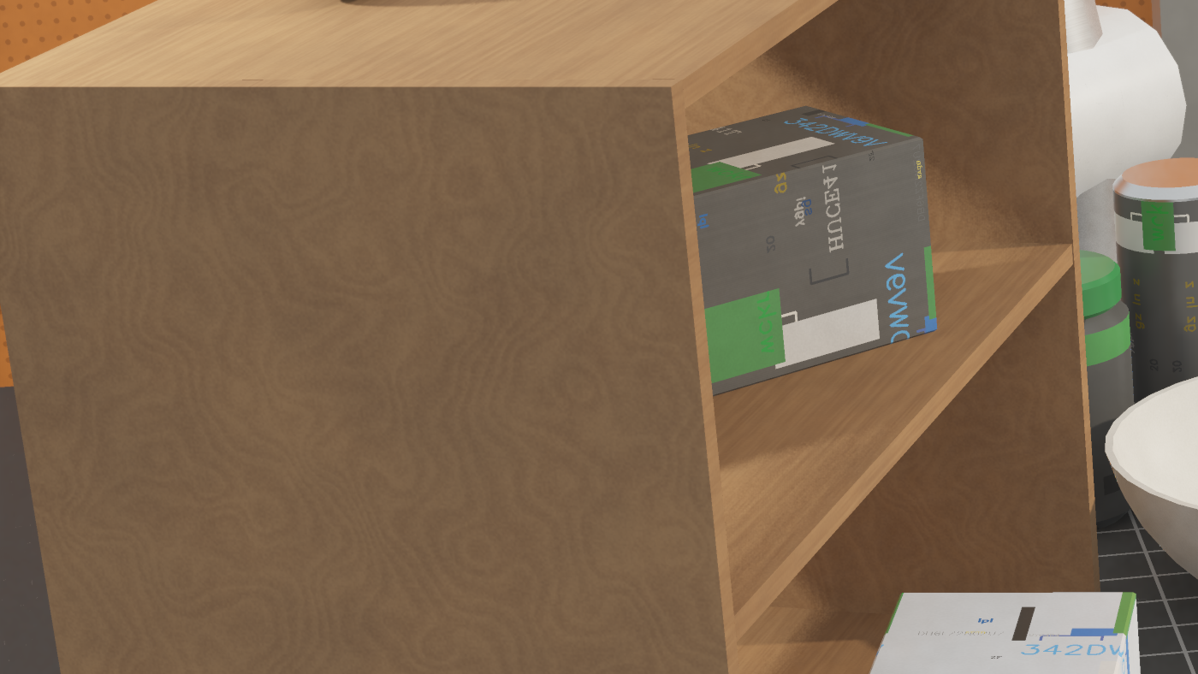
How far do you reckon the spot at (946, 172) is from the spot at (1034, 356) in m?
About 0.08 metres apart.
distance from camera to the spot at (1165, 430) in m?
1.35 metres from the camera.
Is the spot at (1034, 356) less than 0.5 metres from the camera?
no
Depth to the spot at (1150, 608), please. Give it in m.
Its depth is about 1.31 metres.
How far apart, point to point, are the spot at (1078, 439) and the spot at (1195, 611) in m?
roughly 0.10 metres
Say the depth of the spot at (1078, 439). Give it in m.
Approximately 1.25 metres.
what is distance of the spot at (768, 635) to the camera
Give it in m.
Around 1.30 metres.
